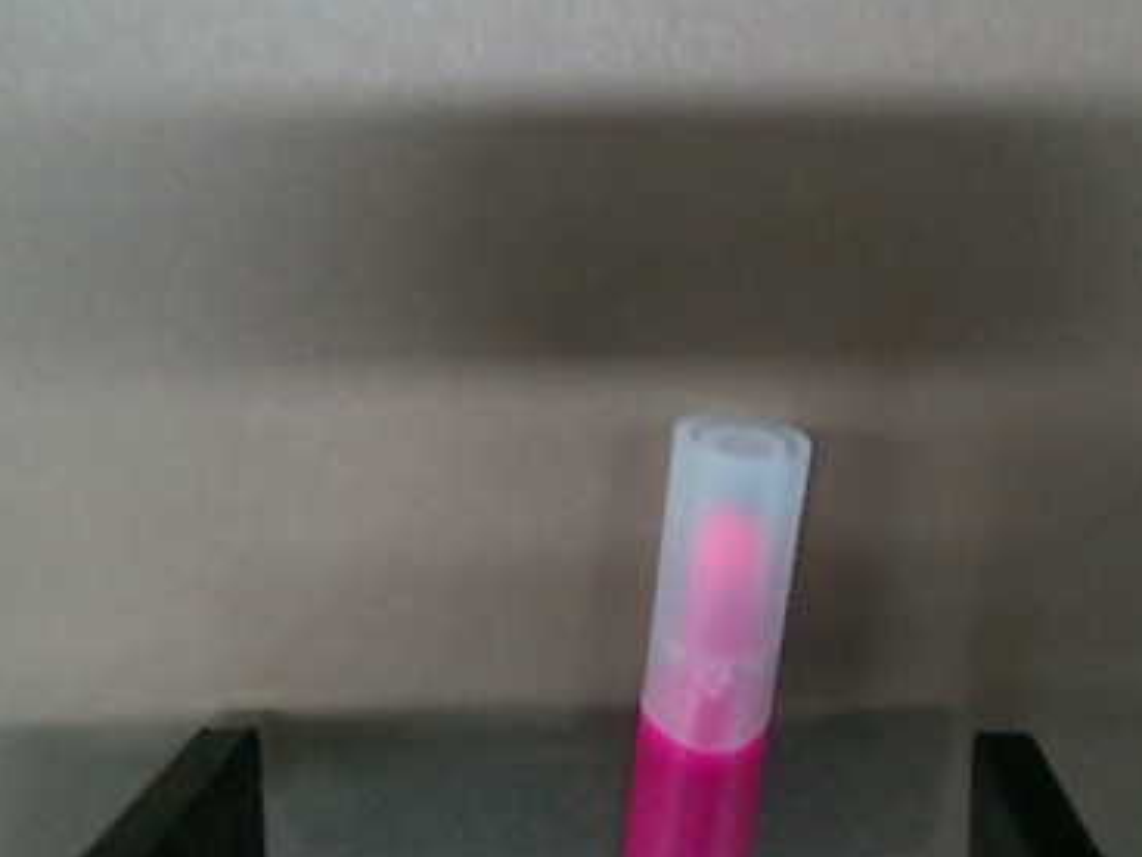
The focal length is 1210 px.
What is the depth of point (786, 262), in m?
0.14
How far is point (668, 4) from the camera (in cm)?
12.8
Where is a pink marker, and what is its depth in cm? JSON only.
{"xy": [737, 470], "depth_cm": 13.6}
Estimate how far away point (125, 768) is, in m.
0.15
